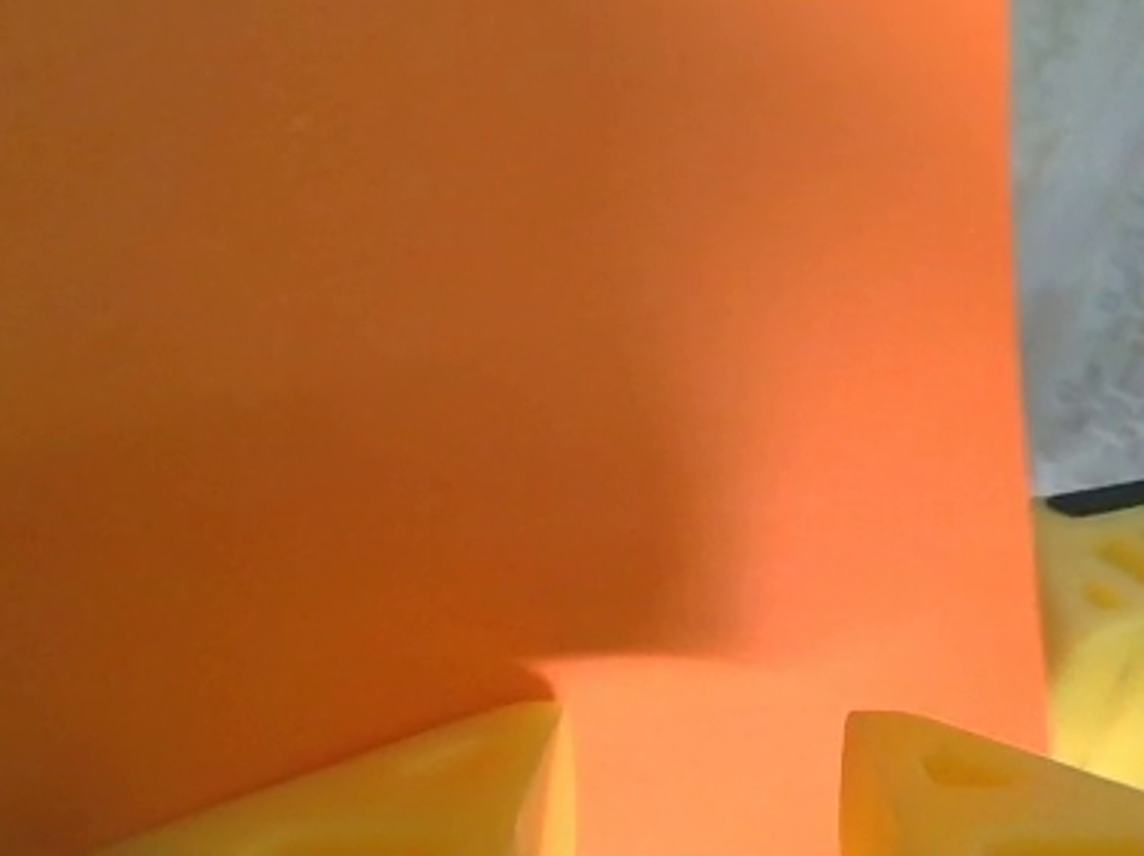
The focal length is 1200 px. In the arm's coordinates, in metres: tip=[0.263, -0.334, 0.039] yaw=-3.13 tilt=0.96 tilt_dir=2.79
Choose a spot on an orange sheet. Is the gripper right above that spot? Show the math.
Orange sheet: pixel (379, 173)
Spot straight below the gripper: (642, 713)
Error right in the image: about -0.002 m
Error up in the image: about 0.048 m
Image right, in the arm's axes = (cos(yaw), sin(yaw)) = (cos(-3.13), sin(-3.13)) = (-1.000, -0.012)
Image up, in the arm's axes = (-sin(yaw), cos(yaw)) = (0.012, -1.000)
Move = error right * image right + error up * image up = -0.002 * (-1.000, -0.012) + 0.048 * (0.012, -1.000) = (0.003, -0.048) m
Target = tip + move = (0.263, -0.334) + (0.003, -0.048) = (0.266, -0.382) m
Distance to move = sqrt(0.003^2 + (-0.048)^2) = 0.048 m
Lined up (within 0.02 m)? 0.048 >= 0.02, so no
